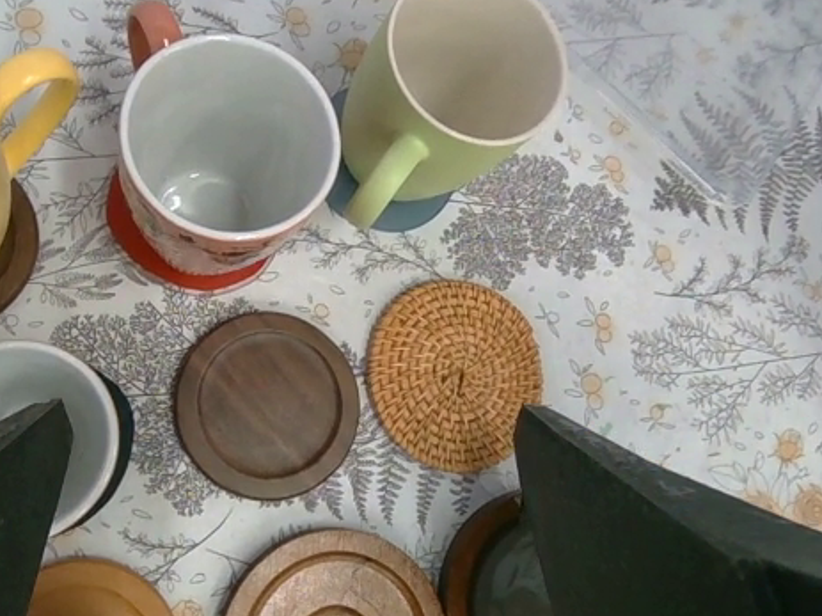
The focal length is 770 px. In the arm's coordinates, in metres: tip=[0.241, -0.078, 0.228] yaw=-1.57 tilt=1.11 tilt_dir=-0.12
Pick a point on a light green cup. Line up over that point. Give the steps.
Light green cup: pixel (460, 78)
Spot straight below the gripper: (181, 467)
Offset right in the picture ≈ 0.126 m
Offset up in the picture ≈ 0.189 m
Picture right, in the arm's axes = (cos(yaw), sin(yaw)) = (cos(-1.57), sin(-1.57)) = (0.001, -1.000)
Picture up, in the arm's axes = (-sin(yaw), cos(yaw)) = (1.000, 0.001)
Move = offset right × picture right + offset up × picture up = 0.126 × (0.001, -1.000) + 0.189 × (1.000, 0.001) = (0.189, -0.126) m
New position = tip + move = (0.241, -0.078) + (0.189, -0.126) = (0.430, -0.204) m
Length of the move = √(0.189² + (-0.126)²) = 0.227 m
Lined up before the move (within 0.02 m)? 0.227 ≥ 0.02, so no
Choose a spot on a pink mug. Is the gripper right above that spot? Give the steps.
Pink mug: pixel (231, 153)
Spot straight below the gripper: (181, 467)
Offset right in the picture ≈ 0.015 m
Offset up in the picture ≈ 0.142 m
Picture right, in the arm's axes = (cos(yaw), sin(yaw)) = (cos(-1.57), sin(-1.57)) = (0.001, -1.000)
Picture up, in the arm's axes = (-sin(yaw), cos(yaw)) = (1.000, 0.001)
Move = offset right × picture right + offset up × picture up = 0.015 × (0.001, -1.000) + 0.142 × (1.000, 0.001) = (0.142, -0.015) m
New position = tip + move = (0.241, -0.078) + (0.142, -0.015) = (0.383, -0.093) m
Length of the move = √(0.142² + (-0.015)²) = 0.143 m
Lined up (within 0.02 m)? 0.143 ≥ 0.02, so no
